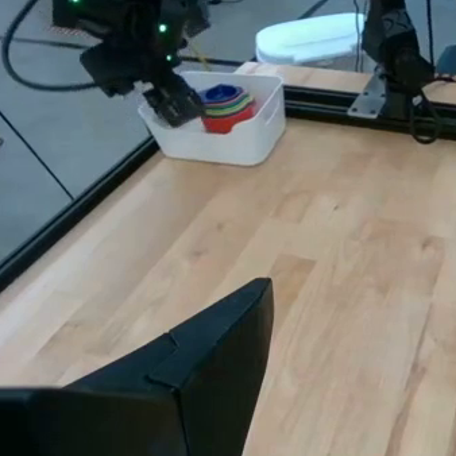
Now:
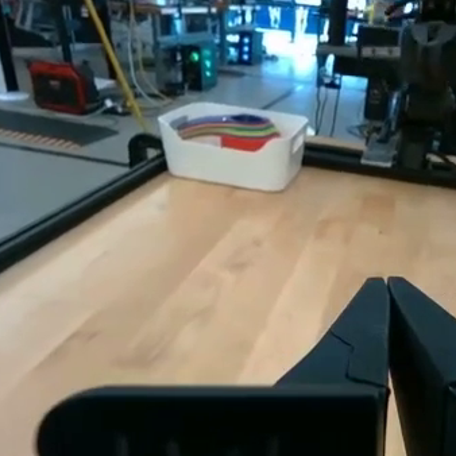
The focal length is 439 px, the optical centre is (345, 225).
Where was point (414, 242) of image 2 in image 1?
[364, 219]
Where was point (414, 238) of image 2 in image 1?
[366, 213]
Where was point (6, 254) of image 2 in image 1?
[31, 250]
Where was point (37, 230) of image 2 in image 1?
[53, 225]
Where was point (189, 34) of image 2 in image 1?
out of view
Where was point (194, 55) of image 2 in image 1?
out of view
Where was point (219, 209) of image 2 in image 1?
[201, 186]
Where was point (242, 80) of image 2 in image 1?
out of view
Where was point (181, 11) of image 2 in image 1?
out of view
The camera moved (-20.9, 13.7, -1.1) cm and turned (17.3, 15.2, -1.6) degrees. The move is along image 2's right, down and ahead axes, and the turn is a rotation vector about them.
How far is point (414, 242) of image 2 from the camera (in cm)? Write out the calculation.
Same point in image 1: (364, 219)
Lens distortion: small
Without the rotation = (364, 219) rotated by (-17.3, -15.2, 1.6) degrees = (241, 356)
Disparity in x = 241 - 414 = -173 px
Pixels from centre = 241 - 345 = -104 px
Depth = (focal length * move right - pixels from centre * move ahead) / disparity = (439 * (-20.9) - (-104) * (-1.1)) / (-173) = (-9175.1 - 114.4) / (-173) = -9289.5 / (-173) = 53.7 cm
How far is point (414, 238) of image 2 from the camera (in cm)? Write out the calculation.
Same point in image 1: (366, 213)
Lens distortion: small
Without the rotation = (366, 213) rotated by (-17.3, -15.2, 1.6) degrees = (244, 350)
Disparity in x = 244 - 414 = -170 px
Pixels from centre = 244 - 345 = -101 px
Depth = (focal length * move right - pixels from centre * move ahead) / disparity = (439 * (-20.9) - (-101) * (-1.1)) / (-170) = (-9175.1 - 111.1) / (-170) = -9286.2 / (-170) = 54.6 cm
